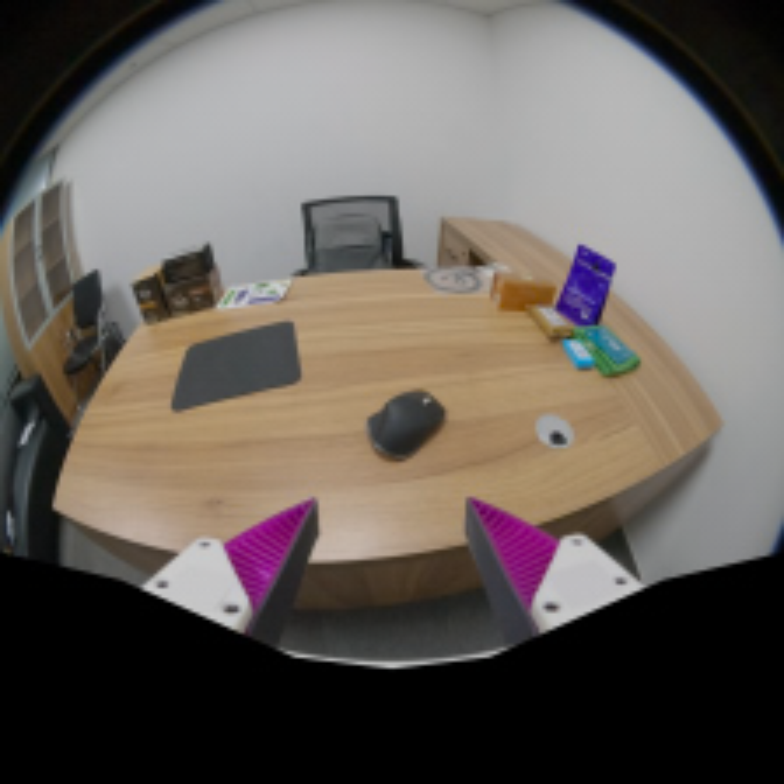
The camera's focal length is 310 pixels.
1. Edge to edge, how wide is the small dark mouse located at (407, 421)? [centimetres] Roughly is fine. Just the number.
7
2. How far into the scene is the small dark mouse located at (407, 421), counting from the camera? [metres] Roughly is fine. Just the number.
0.39
